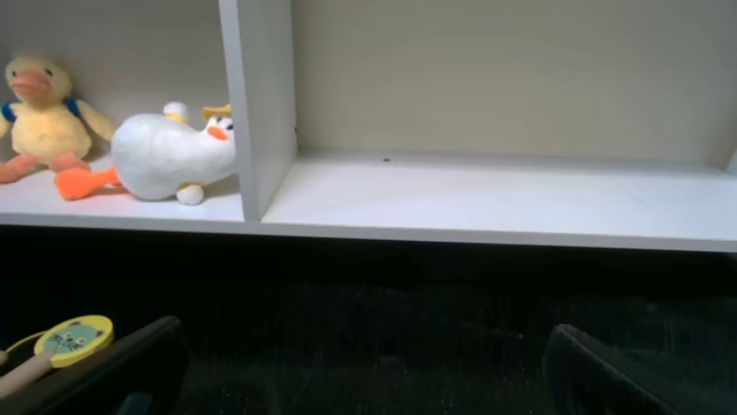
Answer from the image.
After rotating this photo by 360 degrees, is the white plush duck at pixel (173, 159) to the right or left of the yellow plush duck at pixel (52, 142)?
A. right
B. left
A
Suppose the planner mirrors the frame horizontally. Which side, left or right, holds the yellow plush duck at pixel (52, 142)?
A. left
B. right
B
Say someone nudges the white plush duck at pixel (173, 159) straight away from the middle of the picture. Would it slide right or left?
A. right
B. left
B
